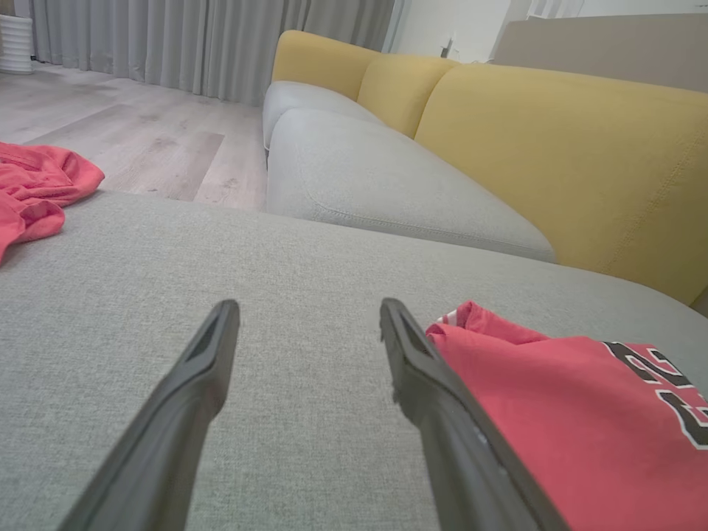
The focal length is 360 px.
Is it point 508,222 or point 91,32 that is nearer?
point 508,222

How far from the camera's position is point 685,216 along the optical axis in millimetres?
699

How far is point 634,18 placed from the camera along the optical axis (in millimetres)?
1128

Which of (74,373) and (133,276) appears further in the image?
(133,276)

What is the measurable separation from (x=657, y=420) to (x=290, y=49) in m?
2.85

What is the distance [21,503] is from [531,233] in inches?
33.90

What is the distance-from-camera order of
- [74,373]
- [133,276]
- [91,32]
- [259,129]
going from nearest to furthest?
[74,373]
[133,276]
[259,129]
[91,32]

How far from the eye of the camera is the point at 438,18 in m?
2.37

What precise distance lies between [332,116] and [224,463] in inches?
52.98

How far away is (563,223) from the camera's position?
2.764 ft

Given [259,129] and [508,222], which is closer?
[508,222]

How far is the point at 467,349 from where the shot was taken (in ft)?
0.72

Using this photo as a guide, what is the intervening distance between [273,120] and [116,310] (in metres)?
1.64

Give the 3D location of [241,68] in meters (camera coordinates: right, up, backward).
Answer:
(-1.019, 1.798, -3.225)

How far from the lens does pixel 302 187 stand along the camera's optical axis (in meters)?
0.70

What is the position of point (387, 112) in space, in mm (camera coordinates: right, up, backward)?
(173, 811, -1979)

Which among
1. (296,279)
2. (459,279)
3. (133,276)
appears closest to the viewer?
(133,276)

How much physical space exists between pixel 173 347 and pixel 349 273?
0.17 m

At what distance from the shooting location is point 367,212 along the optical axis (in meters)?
0.64

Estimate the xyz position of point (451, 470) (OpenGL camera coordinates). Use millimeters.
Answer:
(17, -37, -65)

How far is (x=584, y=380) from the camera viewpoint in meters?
0.22

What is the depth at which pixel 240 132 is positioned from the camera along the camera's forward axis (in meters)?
2.36

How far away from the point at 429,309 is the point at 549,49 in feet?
5.09
